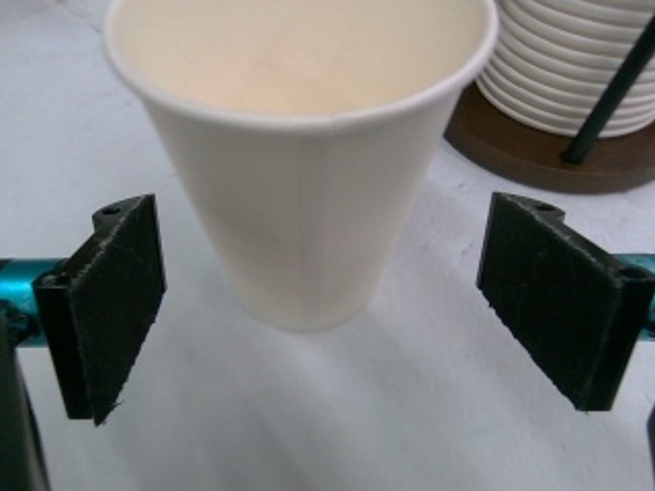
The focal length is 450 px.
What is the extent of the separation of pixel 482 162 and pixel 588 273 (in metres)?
0.118

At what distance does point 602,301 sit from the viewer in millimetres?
74

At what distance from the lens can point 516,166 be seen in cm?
17.8

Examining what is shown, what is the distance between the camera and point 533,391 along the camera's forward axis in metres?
0.134

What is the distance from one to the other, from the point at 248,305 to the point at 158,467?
0.170ft

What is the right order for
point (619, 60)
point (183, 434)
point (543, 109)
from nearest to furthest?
point (183, 434) < point (619, 60) < point (543, 109)

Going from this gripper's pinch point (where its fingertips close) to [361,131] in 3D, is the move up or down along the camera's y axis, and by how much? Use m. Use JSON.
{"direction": "up", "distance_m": 0.026}

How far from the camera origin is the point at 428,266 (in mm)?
159

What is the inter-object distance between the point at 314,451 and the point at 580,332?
0.247ft

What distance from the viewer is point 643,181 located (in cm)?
17.9

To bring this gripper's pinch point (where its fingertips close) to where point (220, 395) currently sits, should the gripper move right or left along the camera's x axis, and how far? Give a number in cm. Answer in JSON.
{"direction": "left", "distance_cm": 3.0}

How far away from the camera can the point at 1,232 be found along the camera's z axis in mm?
162

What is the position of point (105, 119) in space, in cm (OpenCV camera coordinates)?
(-10.7, -6.1, 20.4)

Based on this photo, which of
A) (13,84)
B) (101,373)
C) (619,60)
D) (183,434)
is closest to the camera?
(101,373)

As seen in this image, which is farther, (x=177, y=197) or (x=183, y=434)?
(x=177, y=197)

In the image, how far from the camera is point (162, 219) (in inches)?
6.61

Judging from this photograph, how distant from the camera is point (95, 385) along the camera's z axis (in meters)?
0.072

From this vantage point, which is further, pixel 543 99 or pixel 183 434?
pixel 543 99

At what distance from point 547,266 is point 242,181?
0.193 ft

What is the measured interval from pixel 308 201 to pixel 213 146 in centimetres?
2.0

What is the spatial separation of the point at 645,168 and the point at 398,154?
14.1cm

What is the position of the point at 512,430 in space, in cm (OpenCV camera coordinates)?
(5.1, 5.1, 12.7)

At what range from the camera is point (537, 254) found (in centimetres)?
8.9

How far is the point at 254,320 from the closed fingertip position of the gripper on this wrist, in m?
0.042

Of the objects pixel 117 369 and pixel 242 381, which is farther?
pixel 242 381

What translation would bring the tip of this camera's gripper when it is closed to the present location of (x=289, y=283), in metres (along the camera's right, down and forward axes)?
(-0.008, 0.001, 0.001)

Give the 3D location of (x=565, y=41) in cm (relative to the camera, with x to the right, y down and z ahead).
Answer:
(8.1, -6.9, 15.9)
